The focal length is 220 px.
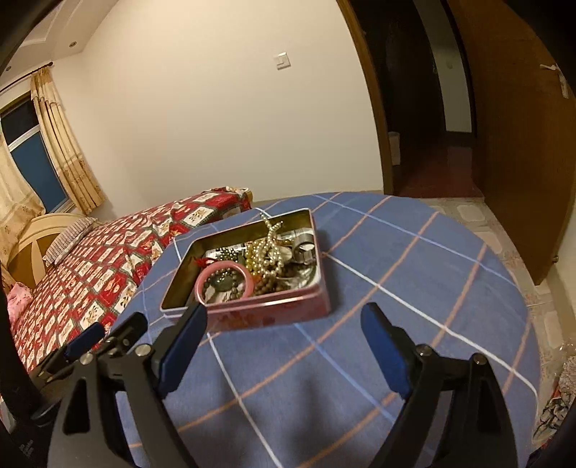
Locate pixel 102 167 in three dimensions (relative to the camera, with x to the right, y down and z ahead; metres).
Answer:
(-1.874, -0.821, 1.627)

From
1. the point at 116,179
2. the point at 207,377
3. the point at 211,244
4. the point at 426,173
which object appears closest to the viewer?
the point at 207,377

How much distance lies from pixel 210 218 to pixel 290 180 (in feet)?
3.438

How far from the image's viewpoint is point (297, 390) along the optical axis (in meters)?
0.162

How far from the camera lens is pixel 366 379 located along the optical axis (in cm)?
15.0

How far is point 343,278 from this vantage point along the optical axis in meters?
0.248

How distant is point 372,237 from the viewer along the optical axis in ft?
0.908

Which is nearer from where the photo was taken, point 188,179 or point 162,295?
point 162,295

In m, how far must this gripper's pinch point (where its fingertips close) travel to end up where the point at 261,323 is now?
0.108

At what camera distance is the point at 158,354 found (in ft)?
0.225

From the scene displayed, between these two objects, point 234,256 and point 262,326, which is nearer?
point 262,326

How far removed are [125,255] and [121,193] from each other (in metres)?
2.017

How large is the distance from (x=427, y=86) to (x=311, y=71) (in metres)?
1.946

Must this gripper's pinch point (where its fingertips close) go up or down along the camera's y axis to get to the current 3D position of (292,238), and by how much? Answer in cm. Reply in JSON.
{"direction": "up", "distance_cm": 4.7}

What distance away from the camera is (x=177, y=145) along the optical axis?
1.510 metres

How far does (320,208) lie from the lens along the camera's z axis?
0.370 meters

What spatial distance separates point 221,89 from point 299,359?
1.549 meters

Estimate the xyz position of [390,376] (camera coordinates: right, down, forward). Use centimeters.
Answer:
(4.5, 5.3, 7.1)

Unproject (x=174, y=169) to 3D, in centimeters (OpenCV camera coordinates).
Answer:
(-93.7, -66.2, 168.0)

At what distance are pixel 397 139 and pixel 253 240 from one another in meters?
1.899

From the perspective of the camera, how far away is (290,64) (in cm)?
95.5

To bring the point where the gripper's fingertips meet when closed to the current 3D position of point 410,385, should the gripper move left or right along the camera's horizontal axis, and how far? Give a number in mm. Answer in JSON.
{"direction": "right", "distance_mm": 44}

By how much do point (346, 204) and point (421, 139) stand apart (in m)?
2.736

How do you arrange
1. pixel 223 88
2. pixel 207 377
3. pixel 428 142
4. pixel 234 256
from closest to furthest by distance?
pixel 207 377
pixel 234 256
pixel 223 88
pixel 428 142

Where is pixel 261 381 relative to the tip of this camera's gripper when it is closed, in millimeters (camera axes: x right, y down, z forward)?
(-20, 91, 50)

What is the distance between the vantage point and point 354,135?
1152 mm

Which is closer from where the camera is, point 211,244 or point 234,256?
point 234,256
